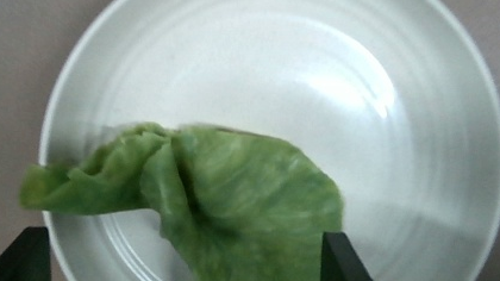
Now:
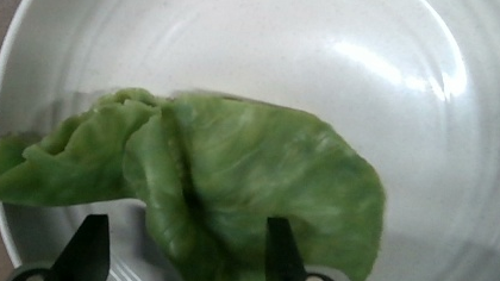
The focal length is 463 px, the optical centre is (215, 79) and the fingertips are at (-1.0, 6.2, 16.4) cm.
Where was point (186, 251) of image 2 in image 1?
[191, 248]
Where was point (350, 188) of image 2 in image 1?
[316, 197]
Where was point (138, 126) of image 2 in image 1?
[153, 152]
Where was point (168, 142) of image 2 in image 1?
[176, 164]
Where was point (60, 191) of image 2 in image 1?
[94, 203]
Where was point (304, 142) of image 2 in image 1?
[279, 162]
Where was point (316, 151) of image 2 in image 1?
[289, 169]
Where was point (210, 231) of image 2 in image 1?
[208, 232]
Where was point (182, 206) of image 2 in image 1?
[188, 213]
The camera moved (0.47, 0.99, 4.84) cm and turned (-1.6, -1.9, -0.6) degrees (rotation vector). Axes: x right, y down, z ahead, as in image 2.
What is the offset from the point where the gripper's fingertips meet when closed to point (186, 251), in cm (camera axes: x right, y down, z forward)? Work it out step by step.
Same point in image 1: (191, 248)
Lens distortion: small
Corrected for the turn = (191, 248) rotated by (1.6, 1.9, 0.6) degrees = (205, 233)
Shift in x = 205 − 186 = 19 px
Pixels from centre = 205 − 215 = -10 px
Depth = (focal length × move right − pixels from centre × move ahead) ÷ shift = (463 × 0.47 − (-10) × 4.84) ÷ 19 = (217.61 − (-48.4)) ÷ 19 = 266.01 ÷ 19 = 14.0 cm
Right of the camera = (x − centre x) × depth ÷ focal length = (186 − 215) × 14.0 ÷ 463 = -0.9 cm
Down from the camera = (y − centre y) × depth ÷ focal length = (251 − 79) × 14.0 ÷ 463 = 5.2 cm
Offset = (right, down, depth) − fingertips = (-0.9, 5.2, 14.0) − (-1.0, 6.2, 16.4) = (0.1, -1.0, -2.4) cm
If I closed now, would that point be between the fingertips? maybe
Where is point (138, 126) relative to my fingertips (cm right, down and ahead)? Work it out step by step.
Same point in image 1: (153, 152)
Lens distortion: small
Corrected for the turn = (153, 152) rotated by (1.6, 1.9, 0.6) degrees = (168, 138)
Shift in x = 168 − 138 = 30 px
Pixels from centre = 168 − 215 = -47 px
Depth = (focal length × move right − pixels from centre × move ahead) ÷ shift = (463 × 0.47 − (-47) × 4.84) ÷ 30 = (217.61 − (-227.48)) ÷ 30 = 445.09 ÷ 30 = 14.8 cm
Right of the camera = (x − centre x) × depth ÷ focal length = (138 − 215) × 14.8 ÷ 463 = -2.5 cm
Down from the camera = (y − centre y) × depth ÷ focal length = (126 − 79) × 14.8 ÷ 463 = 1.5 cm
Offset = (right, down, depth) − fingertips = (-2.5, 1.5, 14.8) − (-1.0, 6.2, 16.4) = (-1.5, -4.7, -1.6) cm
If I closed now, would that point be between the fingertips? no
